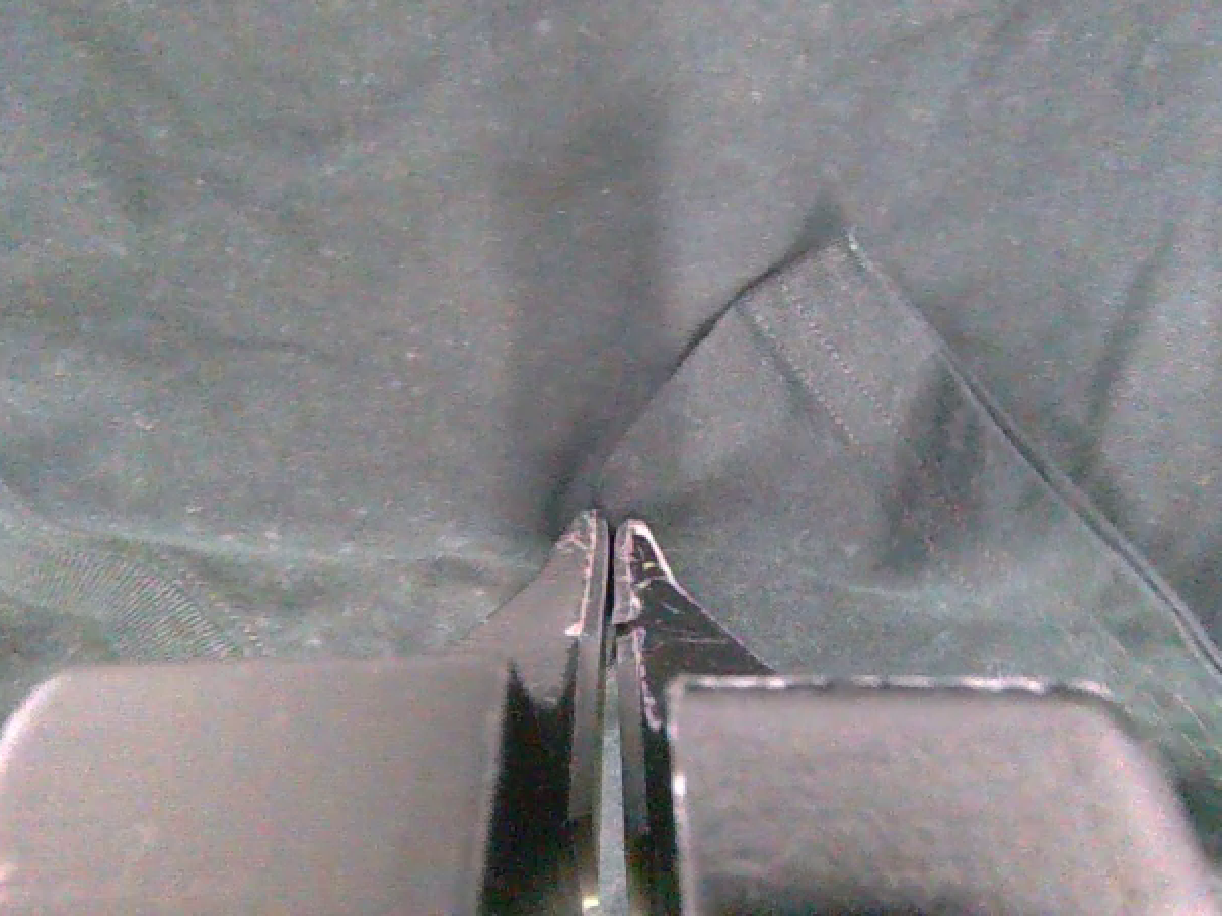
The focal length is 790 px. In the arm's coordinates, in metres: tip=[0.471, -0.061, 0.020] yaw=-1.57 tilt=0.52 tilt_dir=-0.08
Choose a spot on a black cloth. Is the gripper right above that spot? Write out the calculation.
Black cloth: pixel (394, 256)
Going straight down, the gripper lands at: (614, 529)
Error right in the image ≈ -0.038 m
Error up in the image ≈ 0.052 m
Image right, in the arm's axes = (cos(yaw), sin(yaw)) = (cos(-1.57), sin(-1.57)) = (0.001, -1.000)
Image up, in the arm's axes = (-sin(yaw), cos(yaw)) = (1.000, 0.001)
Move = error right · image right + error up · image up = -0.038 · (0.001, -1.000) + 0.052 · (1.000, 0.001) = (0.052, 0.038) m
Target = tip + move = (0.471, -0.061) + (0.052, 0.038) = (0.523, -0.023) m
Length of the move = √(0.052² + 0.038²) = 0.064 m
Lined up (within 0.02 m)? 0.064 ≥ 0.02, so no
